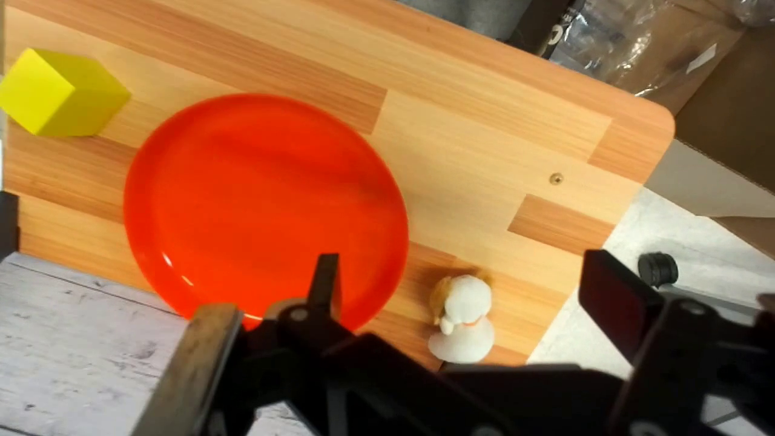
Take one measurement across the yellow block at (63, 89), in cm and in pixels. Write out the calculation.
Real span ~ 5.4 cm
Endpoints: (27, 130), (91, 59)
Apparent span = sqrt((91 - 27)**2 + (130 - 59)**2) = 96 px
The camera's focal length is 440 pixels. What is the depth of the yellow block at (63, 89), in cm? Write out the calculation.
Distance = focal length * real span / apparent span = 440 * 5.4 / 96 = 24.8 cm
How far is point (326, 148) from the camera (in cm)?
28.9
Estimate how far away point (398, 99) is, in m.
0.27
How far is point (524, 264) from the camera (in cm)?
32.0
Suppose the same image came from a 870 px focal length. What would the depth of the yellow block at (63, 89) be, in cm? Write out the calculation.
Distance = focal length * real span / apparent span = 870 * 5.4 / 96 = 48.9 cm
